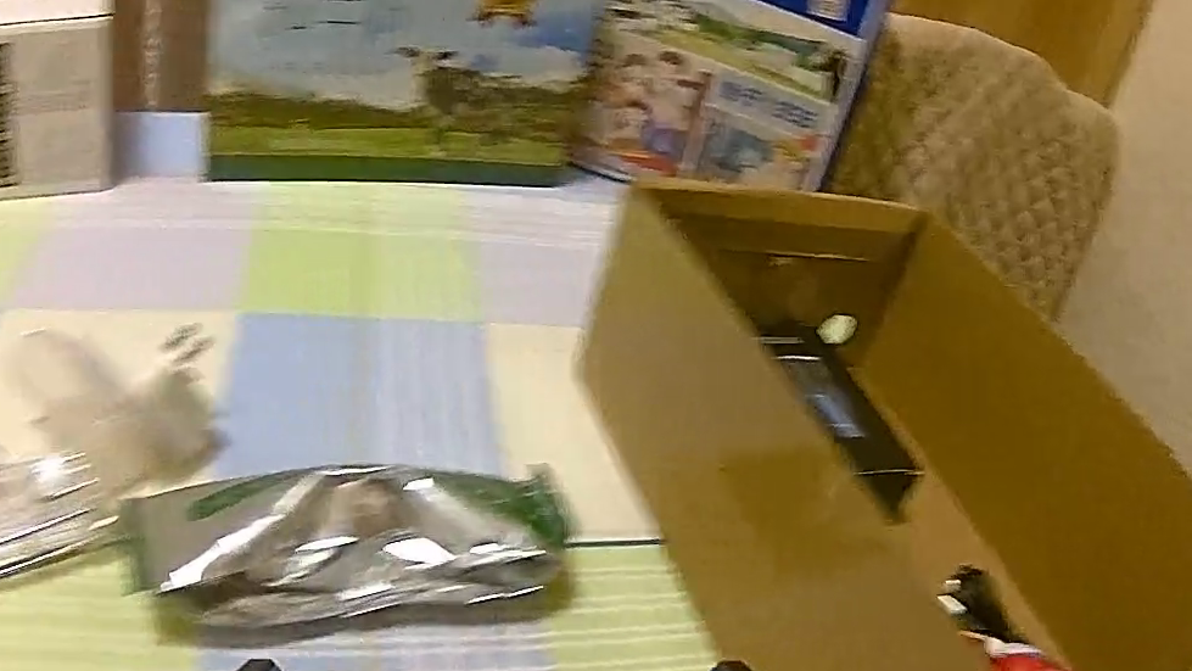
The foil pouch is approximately 6 centimeters in width.
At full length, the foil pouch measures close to 18 centimeters.
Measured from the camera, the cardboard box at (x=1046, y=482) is 43 centimeters away.
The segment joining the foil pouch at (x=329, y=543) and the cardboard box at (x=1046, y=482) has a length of 37 centimeters.
